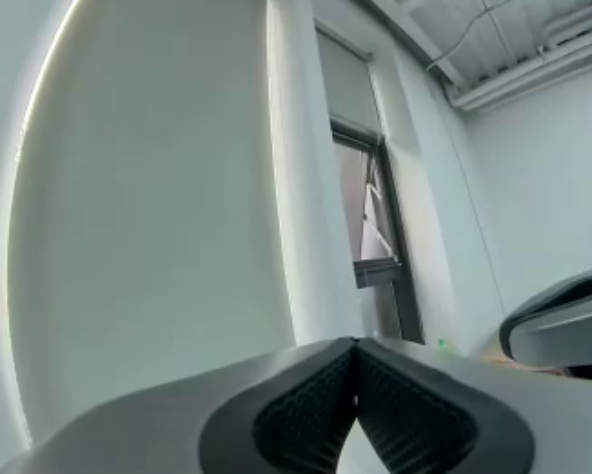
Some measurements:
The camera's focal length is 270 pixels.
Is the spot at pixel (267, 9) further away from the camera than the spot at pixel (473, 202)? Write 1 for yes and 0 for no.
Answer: 0
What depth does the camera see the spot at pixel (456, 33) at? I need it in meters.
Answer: 1.60
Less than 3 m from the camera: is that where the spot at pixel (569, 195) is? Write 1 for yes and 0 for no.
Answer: 1
